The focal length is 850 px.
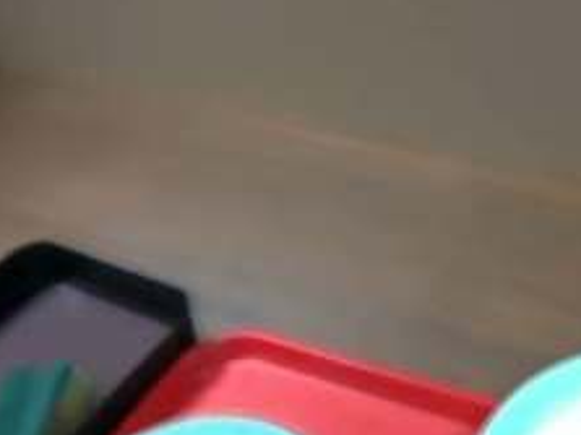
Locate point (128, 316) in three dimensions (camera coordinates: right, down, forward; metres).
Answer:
(-0.117, 0.074, 0.652)

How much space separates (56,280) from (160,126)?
0.229m

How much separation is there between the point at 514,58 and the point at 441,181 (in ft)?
0.418

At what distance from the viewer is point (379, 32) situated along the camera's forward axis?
0.679m

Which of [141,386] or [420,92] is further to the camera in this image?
[420,92]

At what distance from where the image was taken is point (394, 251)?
0.643 meters

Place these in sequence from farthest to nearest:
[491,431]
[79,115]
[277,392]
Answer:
[79,115] > [277,392] > [491,431]

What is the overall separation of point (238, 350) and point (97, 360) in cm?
10.6

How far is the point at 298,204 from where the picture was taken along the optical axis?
2.358ft

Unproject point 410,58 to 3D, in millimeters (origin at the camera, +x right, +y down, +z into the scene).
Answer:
(97, -127, 675)

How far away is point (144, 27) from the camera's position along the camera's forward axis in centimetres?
85.6

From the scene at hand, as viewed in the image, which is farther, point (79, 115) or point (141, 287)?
point (79, 115)

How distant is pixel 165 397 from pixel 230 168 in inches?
10.75

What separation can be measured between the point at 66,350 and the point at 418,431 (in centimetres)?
27.2

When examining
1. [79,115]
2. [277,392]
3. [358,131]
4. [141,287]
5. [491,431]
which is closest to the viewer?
[491,431]

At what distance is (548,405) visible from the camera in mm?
463

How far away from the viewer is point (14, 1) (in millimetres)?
963

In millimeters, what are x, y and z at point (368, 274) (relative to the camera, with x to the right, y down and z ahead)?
(60, 43, 631)

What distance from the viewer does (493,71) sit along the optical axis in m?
0.633

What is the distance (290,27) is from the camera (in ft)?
2.417

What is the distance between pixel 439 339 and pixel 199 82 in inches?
16.24

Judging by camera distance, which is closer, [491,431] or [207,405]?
[491,431]

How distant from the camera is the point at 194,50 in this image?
2.733 ft
